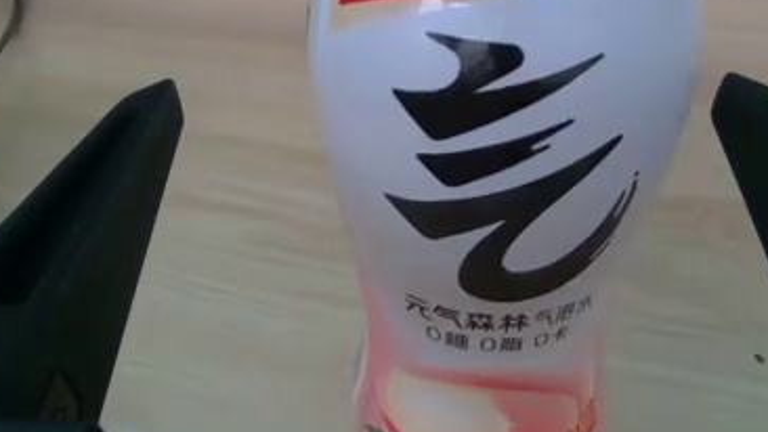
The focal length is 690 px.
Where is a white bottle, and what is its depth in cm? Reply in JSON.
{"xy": [504, 22], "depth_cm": 8.6}
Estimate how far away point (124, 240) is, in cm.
9.6
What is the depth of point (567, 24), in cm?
8.6
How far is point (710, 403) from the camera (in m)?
0.218
